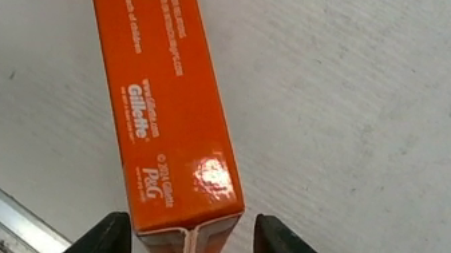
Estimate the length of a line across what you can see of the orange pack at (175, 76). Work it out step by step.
True size ≈ 2.7 cm
Edges: (110, 91), (212, 69)
Size in pixels = sqrt((212 - 110)^2 + (91 - 69)^2) = 104 px
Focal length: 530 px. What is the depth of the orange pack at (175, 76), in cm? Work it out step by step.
Distance = focal length * true size / size in pixels = 530 * 2.7 / 104 = 13.8 cm
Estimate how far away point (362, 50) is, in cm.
22.6
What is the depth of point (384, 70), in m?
0.22
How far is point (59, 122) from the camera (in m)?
0.22
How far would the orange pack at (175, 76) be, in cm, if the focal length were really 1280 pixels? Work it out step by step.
Distance = focal length * true size / size in pixels = 1280 * 2.7 / 104 = 33.2 cm
